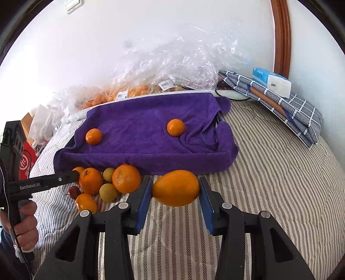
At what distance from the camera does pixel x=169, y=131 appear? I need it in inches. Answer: 9.2 inches, roughly.
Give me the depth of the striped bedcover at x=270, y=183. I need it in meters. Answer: About 0.151 meters.
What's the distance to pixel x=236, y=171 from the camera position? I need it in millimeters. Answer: I'd estimate 176 millimeters.
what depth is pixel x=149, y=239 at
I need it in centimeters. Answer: Estimated at 12.5 centimeters.
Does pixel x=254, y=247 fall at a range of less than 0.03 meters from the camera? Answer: No
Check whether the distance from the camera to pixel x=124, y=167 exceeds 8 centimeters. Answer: Yes
